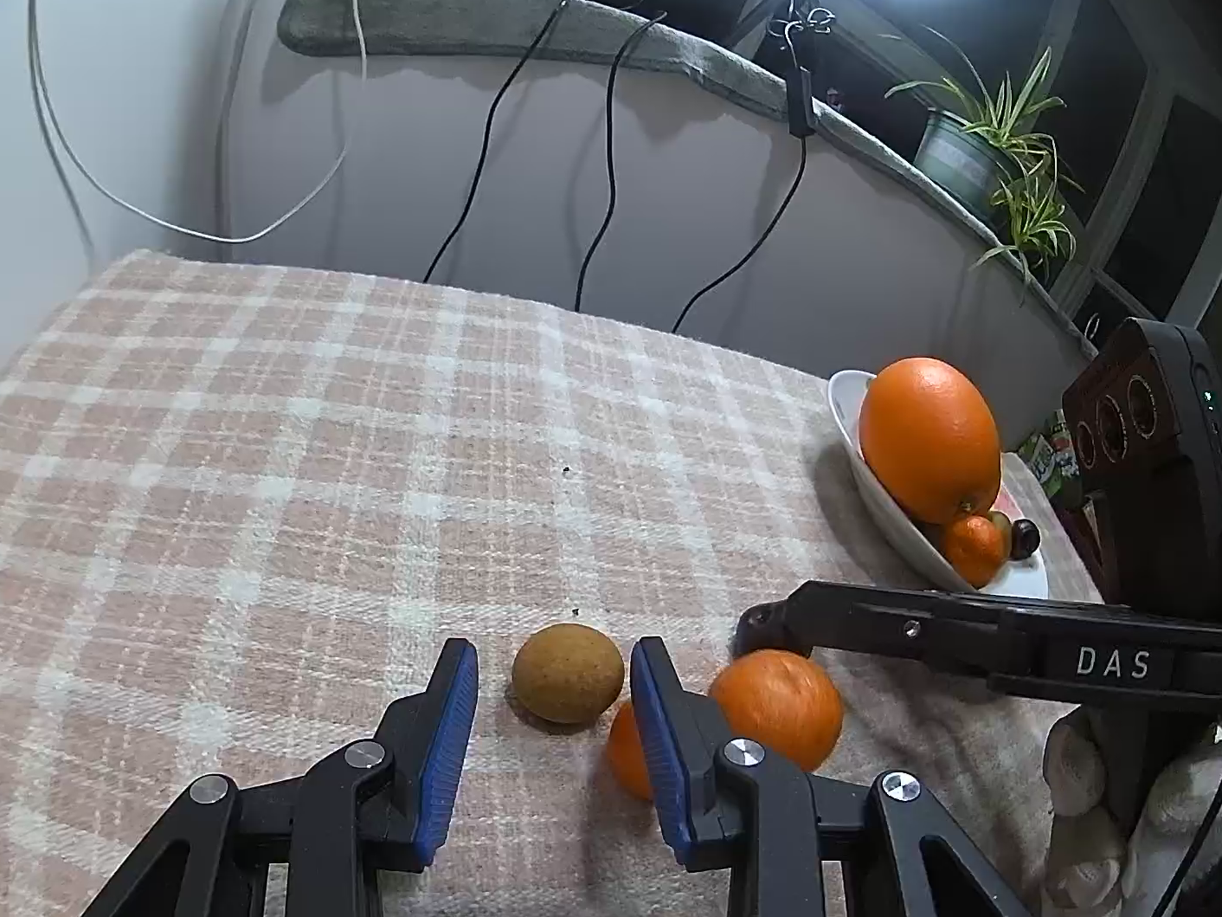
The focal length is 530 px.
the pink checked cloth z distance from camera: 5.9 in.
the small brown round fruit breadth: 1.0 in.
